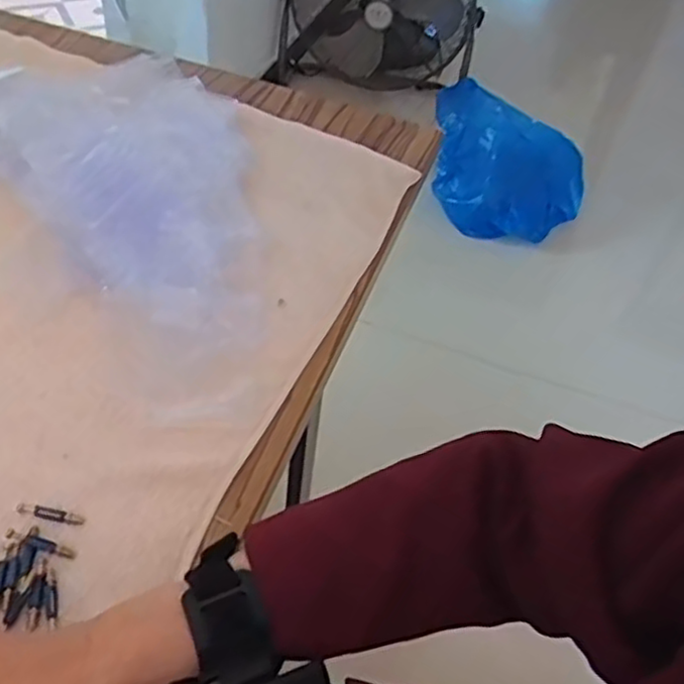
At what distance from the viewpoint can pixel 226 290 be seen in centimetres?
55.3

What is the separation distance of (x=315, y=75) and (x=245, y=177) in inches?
63.07

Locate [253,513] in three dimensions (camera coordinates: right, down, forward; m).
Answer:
(-0.056, 0.109, 0.469)

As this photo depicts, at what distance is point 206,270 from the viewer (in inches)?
21.82

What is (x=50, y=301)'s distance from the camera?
1.795 ft

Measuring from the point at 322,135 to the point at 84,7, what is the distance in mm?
2034

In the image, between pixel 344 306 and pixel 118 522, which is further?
pixel 344 306

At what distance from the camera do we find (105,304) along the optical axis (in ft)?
1.767

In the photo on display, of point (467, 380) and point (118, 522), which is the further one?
point (467, 380)

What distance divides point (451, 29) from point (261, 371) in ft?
5.383

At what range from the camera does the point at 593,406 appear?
59.27 inches

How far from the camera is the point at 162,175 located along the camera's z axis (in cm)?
57.0

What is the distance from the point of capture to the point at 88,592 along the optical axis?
414mm

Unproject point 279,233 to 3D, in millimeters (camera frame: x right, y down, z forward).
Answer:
(-51, -89, 602)

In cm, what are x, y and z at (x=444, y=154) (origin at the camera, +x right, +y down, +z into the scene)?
(24.7, -45.1, 177.7)

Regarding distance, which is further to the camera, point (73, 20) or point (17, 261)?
point (73, 20)

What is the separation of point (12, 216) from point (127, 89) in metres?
0.173

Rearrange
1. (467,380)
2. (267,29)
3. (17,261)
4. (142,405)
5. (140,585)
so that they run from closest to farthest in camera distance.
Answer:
1. (140,585)
2. (142,405)
3. (17,261)
4. (467,380)
5. (267,29)

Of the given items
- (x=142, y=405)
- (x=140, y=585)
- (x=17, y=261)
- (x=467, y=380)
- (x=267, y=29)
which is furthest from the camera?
(x=267, y=29)

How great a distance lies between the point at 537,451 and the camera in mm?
404

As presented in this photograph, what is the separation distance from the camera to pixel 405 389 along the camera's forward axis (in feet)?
4.987

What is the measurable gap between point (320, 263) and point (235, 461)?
0.611 feet

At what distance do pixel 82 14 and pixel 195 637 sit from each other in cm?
243.2
